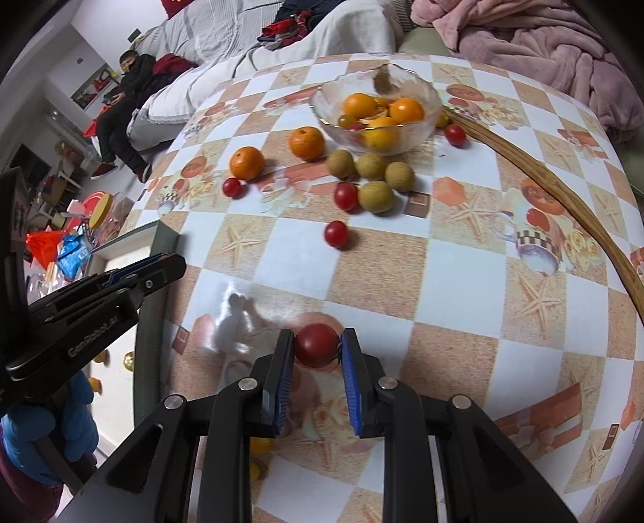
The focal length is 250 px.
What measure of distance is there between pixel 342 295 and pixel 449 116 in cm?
22.3

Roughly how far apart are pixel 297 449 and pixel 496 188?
0.267 m

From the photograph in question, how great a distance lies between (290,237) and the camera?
20.8 cm

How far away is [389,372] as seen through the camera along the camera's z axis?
0.490 feet

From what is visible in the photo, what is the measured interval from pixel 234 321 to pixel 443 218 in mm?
190

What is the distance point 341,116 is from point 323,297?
7.23 inches

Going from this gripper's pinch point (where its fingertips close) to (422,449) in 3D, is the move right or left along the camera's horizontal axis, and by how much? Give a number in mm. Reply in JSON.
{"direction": "right", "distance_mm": 25}

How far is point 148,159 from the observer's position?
1624mm

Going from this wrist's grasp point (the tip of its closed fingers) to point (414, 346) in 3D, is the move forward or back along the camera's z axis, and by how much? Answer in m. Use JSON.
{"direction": "forward", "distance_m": 0.021}

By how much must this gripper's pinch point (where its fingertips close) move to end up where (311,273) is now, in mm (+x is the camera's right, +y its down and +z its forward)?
(-5, -38, 62)

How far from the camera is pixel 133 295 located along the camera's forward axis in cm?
10.6

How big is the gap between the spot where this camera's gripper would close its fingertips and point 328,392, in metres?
0.052

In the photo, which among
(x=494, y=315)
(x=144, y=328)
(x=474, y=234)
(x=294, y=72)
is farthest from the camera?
(x=294, y=72)

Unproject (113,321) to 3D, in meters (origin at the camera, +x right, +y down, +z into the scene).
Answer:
(-0.095, 0.022, 0.086)

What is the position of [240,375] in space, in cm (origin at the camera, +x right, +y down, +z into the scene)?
(-6.0, 8.0, 17.9)

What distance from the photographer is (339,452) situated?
0.453 feet

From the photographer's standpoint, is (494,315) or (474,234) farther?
(474,234)

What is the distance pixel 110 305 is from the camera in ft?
0.279

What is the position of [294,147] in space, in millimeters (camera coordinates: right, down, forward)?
(-21, -125, 219)

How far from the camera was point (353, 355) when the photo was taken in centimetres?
9.2

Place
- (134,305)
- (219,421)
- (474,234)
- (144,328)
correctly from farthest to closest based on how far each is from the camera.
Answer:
(144,328), (474,234), (134,305), (219,421)

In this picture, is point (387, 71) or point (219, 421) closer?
point (219, 421)

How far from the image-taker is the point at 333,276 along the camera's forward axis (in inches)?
7.26

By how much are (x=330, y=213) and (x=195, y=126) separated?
1.207ft

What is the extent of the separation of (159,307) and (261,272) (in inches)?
4.90

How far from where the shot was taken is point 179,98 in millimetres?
881
